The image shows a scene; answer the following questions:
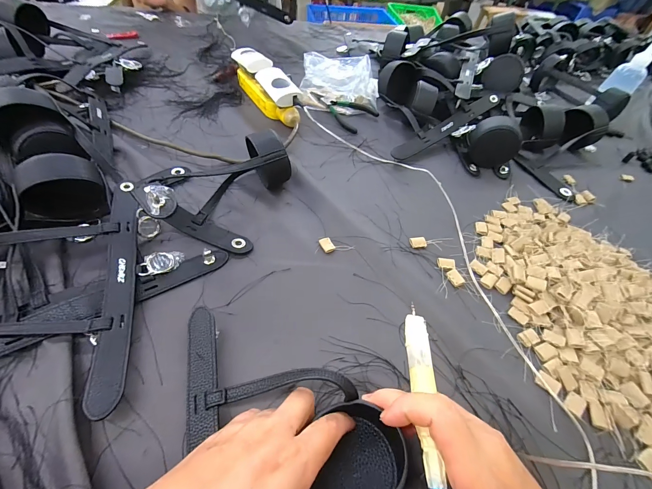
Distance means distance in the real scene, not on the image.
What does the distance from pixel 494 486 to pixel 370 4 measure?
289.3 cm

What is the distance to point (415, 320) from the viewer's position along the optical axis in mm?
229

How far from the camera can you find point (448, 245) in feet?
1.218

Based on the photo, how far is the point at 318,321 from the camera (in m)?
0.304

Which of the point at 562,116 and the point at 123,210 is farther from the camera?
the point at 562,116

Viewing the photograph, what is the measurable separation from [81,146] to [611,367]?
65.5 centimetres

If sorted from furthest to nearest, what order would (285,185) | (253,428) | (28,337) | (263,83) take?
(263,83)
(285,185)
(28,337)
(253,428)

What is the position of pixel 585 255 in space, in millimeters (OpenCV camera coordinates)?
(324, 14, 357)

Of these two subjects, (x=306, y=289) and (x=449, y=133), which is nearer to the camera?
(x=306, y=289)

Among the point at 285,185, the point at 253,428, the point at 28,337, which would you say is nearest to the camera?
the point at 253,428

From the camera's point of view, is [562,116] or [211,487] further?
[562,116]

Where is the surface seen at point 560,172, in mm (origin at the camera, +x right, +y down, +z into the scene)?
(412, -127, 503)

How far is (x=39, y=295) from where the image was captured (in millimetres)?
283

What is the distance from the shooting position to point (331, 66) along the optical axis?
1.865 ft

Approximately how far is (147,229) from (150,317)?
11.7 cm

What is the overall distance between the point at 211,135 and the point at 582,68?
0.999 metres

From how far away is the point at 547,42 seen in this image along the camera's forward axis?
0.741m

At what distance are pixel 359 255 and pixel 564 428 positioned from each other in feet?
0.810

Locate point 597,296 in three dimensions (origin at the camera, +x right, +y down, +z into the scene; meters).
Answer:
(0.299, 0.057, 0.315)

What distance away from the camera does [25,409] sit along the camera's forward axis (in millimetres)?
235

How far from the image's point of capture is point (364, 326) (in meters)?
0.303

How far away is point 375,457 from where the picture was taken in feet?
0.737

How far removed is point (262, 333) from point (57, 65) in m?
0.653
